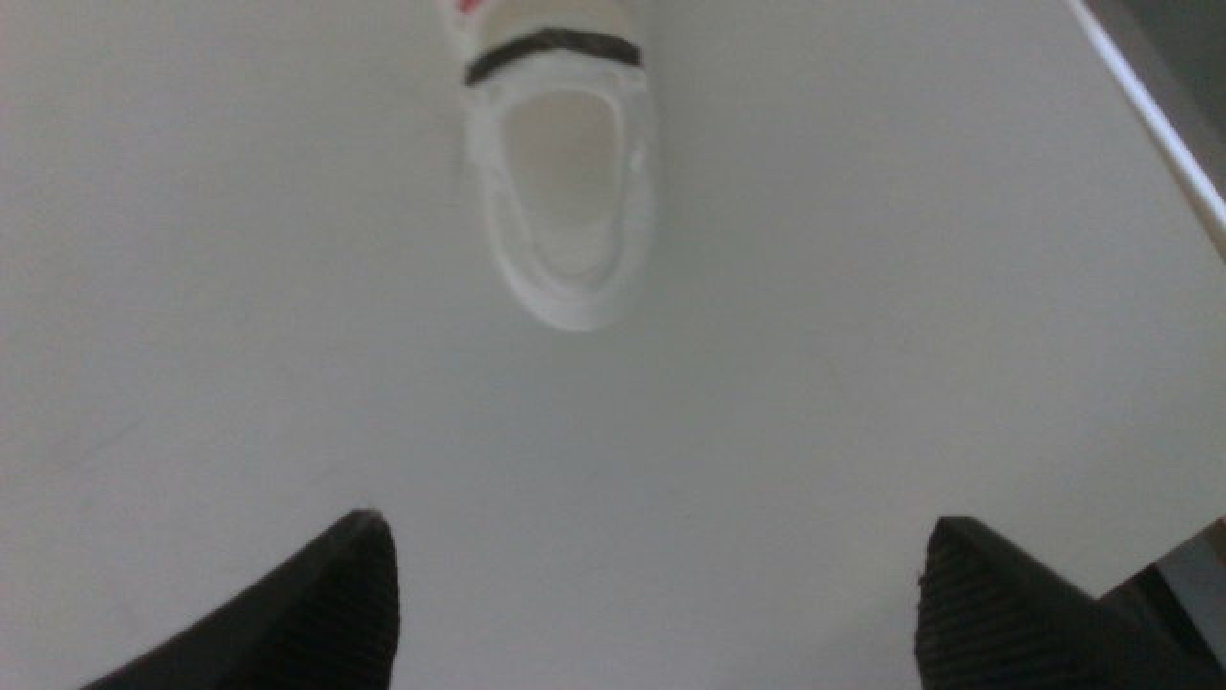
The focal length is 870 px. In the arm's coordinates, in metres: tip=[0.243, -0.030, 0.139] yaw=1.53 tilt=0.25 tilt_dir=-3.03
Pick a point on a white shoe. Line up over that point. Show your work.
White shoe: pixel (550, 54)
Going straight down, the gripper lands at: (654, 402)
Error right in the image ≈ -0.024 m
Error up in the image ≈ 0.086 m
Image right, in the arm's axes = (cos(yaw), sin(yaw)) = (cos(1.53), sin(1.53)) = (0.041, 0.999)
Image up, in the arm's axes = (-sin(yaw), cos(yaw)) = (-0.999, 0.041)
Move = error right × image right + error up × image up = -0.024 × (0.041, 0.999) + 0.086 × (-0.999, 0.041) = (-0.087, -0.020) m
New position = tip + move = (0.243, -0.030) + (-0.087, -0.020) = (0.156, -0.050) m
Distance to move = √((-0.087)² + (-0.020)²) = 0.089 m
Lined up before moving (within 0.02 m)? 0.089 ≥ 0.02, so no
